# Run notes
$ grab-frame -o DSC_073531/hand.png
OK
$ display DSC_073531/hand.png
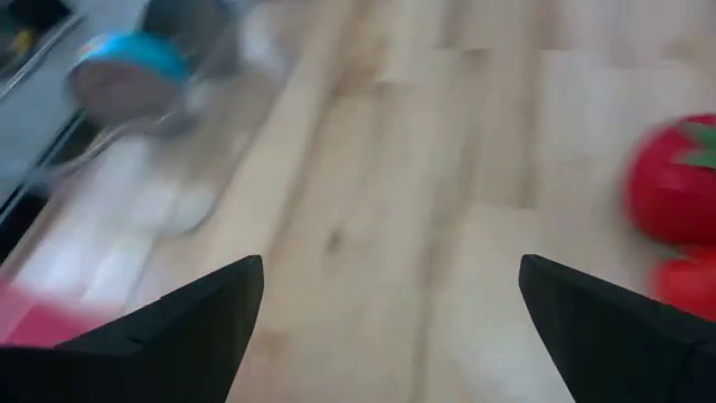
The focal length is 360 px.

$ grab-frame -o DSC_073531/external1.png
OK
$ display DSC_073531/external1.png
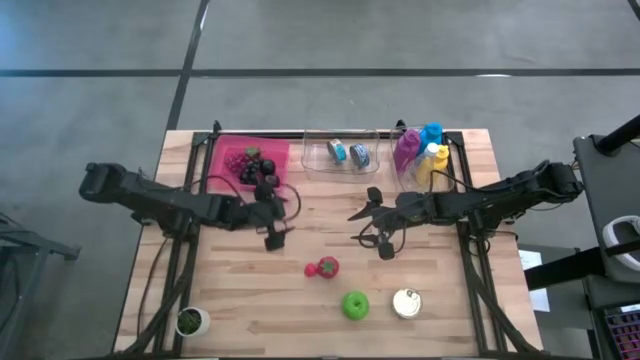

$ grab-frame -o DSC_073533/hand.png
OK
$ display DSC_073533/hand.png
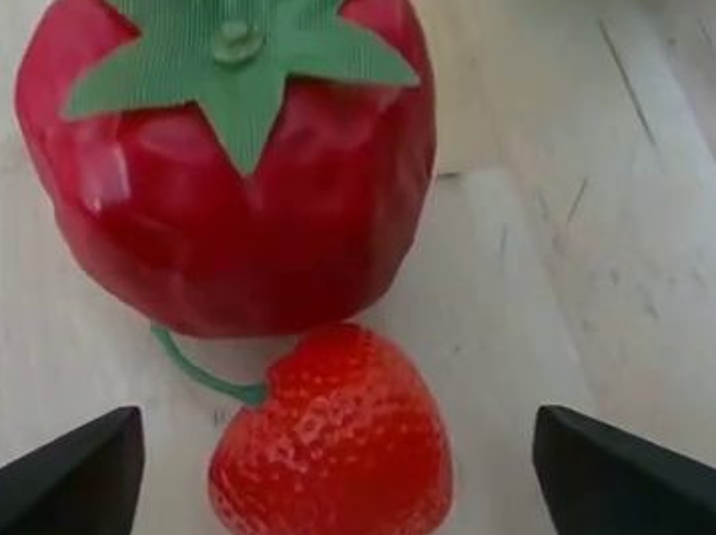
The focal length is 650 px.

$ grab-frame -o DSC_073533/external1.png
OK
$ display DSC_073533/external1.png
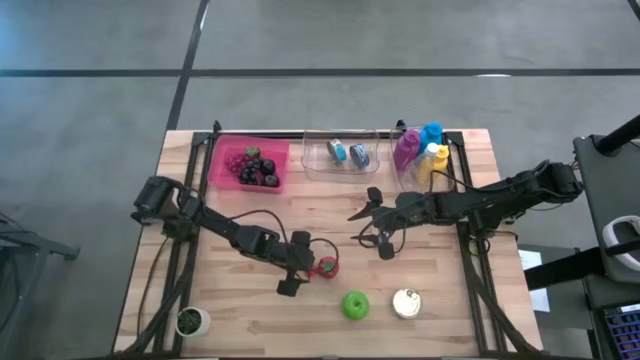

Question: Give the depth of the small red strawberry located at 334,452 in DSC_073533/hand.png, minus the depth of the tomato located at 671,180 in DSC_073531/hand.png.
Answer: -3.3 inches.

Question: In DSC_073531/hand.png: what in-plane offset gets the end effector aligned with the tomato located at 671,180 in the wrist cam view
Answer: Right 5.6 inches; up 0.3 inches.

